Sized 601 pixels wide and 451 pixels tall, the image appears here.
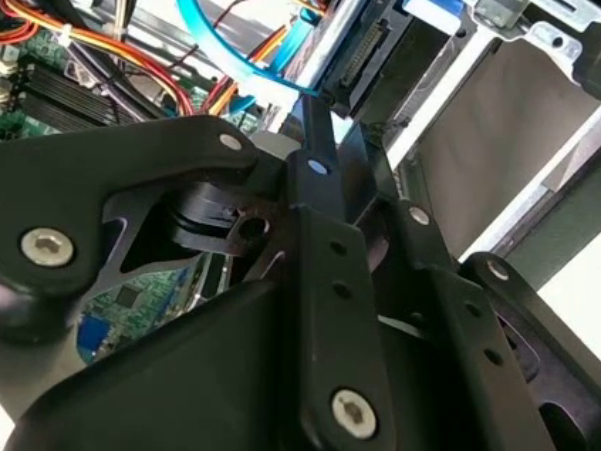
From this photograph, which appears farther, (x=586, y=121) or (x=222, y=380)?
(x=586, y=121)

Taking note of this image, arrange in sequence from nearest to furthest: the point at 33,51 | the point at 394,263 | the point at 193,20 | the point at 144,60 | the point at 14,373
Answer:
the point at 14,373
the point at 394,263
the point at 193,20
the point at 144,60
the point at 33,51

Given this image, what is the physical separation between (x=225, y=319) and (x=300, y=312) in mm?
11

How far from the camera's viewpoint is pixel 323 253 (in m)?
0.089

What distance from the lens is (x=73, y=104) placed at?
0.332 metres

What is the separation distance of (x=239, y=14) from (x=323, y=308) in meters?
0.274

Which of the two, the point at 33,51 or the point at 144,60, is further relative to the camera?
the point at 33,51

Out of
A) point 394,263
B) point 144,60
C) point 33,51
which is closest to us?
point 394,263

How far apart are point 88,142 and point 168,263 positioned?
33 millimetres

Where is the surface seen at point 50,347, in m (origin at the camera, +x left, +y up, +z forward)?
(0.032, -0.015, 0.072)

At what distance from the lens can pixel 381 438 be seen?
6.6 cm

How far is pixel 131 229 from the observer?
94 mm

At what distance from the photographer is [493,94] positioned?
0.278 meters

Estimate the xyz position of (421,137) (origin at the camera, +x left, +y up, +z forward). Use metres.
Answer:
(-0.075, 0.055, 0.347)

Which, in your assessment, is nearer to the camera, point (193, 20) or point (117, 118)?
point (193, 20)

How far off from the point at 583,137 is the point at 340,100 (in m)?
0.074

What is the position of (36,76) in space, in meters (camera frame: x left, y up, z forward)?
(0.156, 0.088, 0.321)

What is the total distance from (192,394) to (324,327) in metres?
0.019

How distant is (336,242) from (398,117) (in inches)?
4.02

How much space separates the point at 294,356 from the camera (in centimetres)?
7.2

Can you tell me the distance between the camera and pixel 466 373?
3.18 inches

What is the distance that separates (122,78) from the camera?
10.36 inches

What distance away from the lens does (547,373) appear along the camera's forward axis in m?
0.104
